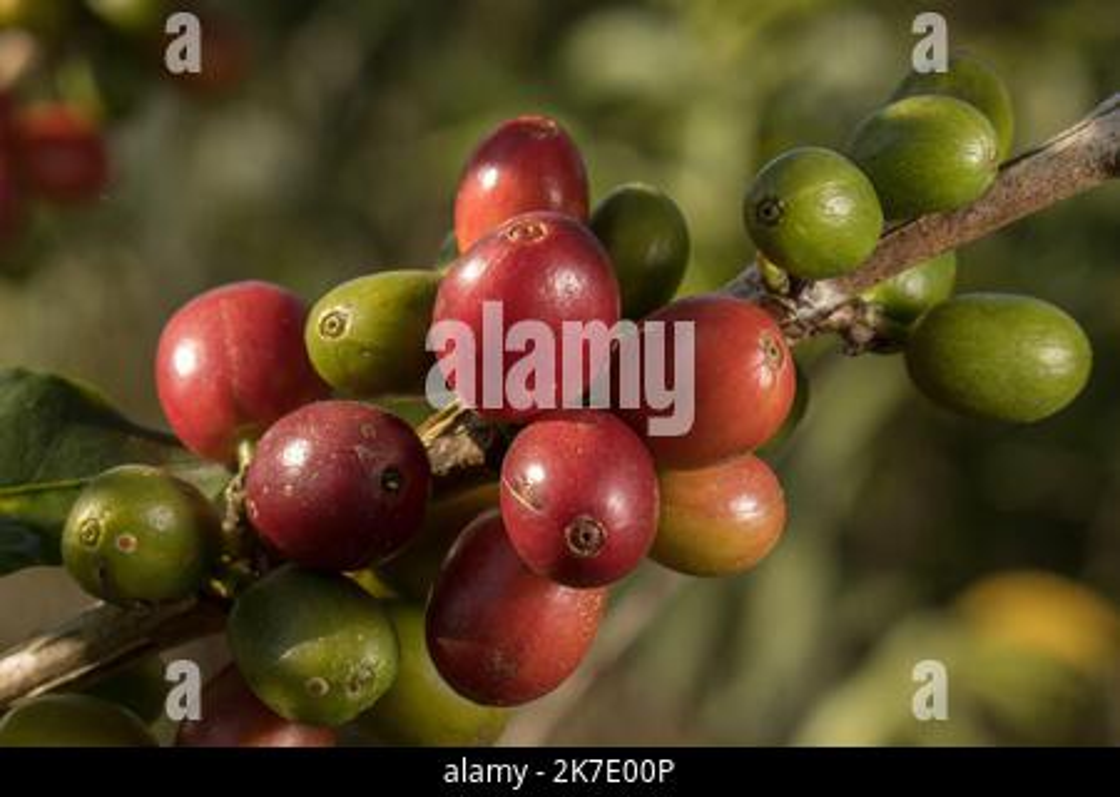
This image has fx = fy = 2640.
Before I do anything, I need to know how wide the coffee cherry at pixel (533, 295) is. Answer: roughly 0.013 m
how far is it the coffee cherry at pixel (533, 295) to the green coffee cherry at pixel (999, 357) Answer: That's roughly 0.039 m.
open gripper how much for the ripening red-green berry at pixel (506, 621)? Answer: Approximately 0.013 m.
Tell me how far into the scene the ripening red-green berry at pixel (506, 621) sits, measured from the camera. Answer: Looks like 0.203 m.
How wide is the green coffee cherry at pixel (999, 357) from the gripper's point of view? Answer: Just about 0.010 m.
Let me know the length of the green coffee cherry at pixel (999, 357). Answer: I'd say 0.015 m.
